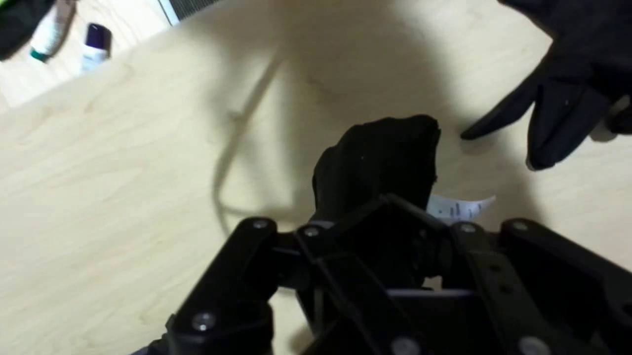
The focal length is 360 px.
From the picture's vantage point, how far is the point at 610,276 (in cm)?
10.2

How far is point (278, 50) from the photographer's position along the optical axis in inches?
11.48

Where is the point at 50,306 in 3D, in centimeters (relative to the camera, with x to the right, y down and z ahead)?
(-26.9, 12.9, 36.4)

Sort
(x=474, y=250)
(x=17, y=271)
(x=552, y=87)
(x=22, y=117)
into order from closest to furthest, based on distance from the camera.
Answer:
(x=474, y=250) → (x=552, y=87) → (x=22, y=117) → (x=17, y=271)

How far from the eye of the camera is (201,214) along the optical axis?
336 millimetres

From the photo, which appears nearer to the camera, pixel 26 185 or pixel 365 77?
pixel 365 77

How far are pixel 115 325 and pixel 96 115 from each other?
0.216m

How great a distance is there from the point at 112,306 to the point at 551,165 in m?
0.429

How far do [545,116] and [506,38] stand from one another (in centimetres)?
7.1

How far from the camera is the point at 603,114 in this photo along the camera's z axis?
11.06 inches

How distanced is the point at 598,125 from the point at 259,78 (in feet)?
0.954

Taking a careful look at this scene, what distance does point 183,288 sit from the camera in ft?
1.180

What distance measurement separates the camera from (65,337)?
0.376 meters

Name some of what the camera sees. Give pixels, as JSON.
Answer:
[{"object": "white printed tag", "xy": [459, 207]}]

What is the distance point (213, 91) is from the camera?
301 millimetres

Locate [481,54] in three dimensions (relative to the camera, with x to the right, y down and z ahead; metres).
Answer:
(0.132, -0.100, 0.293)

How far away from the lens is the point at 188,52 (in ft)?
0.956

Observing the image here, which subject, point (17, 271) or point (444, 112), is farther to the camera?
point (17, 271)
